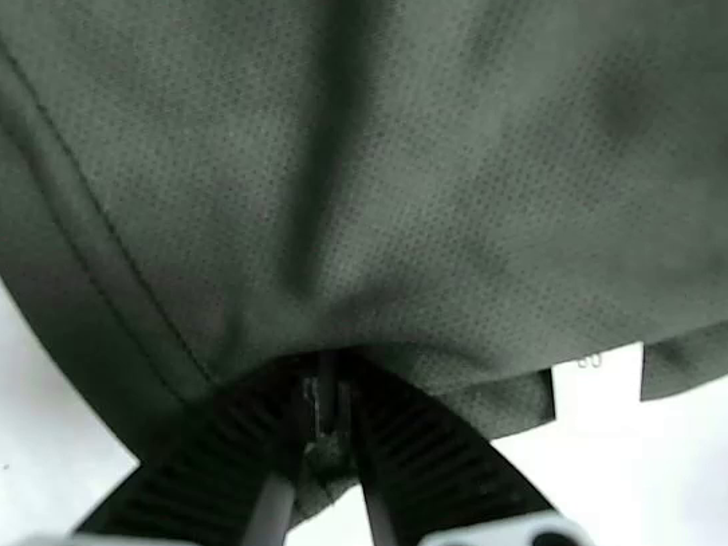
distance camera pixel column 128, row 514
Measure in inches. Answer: Approx. 3.3 inches
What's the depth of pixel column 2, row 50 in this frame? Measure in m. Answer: Approx. 0.102 metres
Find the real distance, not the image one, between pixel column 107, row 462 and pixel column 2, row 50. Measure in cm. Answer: Approx. 8.9 centimetres
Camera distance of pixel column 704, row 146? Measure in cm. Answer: Approx. 11.2 centimetres
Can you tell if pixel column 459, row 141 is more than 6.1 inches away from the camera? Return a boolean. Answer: False
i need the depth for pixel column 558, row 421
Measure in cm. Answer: Approx. 13.3 centimetres
